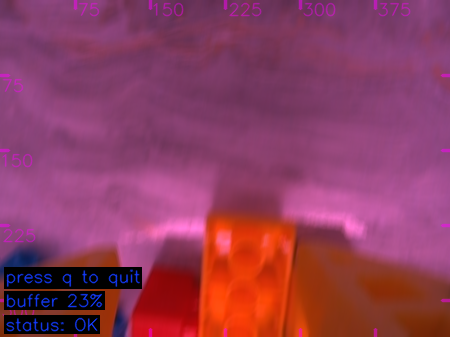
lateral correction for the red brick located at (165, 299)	Left
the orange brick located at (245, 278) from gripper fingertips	3.6 centimetres
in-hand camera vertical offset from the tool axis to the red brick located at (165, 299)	Down 4.0 centimetres
